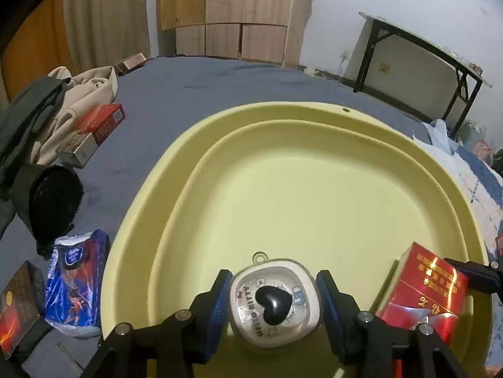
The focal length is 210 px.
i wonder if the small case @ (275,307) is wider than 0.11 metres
no
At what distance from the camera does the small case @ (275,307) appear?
The depth is 8.9 centimetres.
